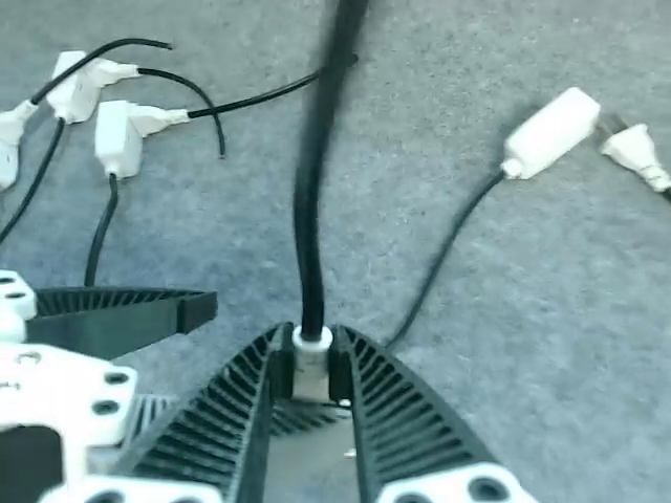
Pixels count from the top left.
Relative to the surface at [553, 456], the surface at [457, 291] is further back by 1.8 inches.
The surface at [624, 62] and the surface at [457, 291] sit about 7.9 inches from each other.
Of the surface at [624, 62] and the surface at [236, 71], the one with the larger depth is the surface at [236, 71].
